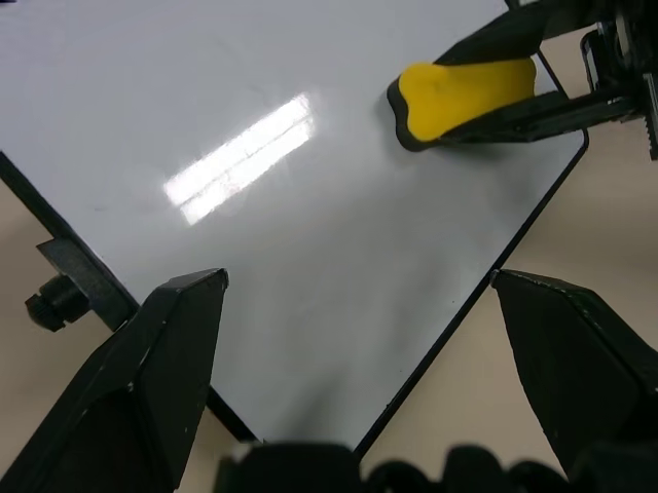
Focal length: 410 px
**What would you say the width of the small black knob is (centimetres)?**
1.3 cm.

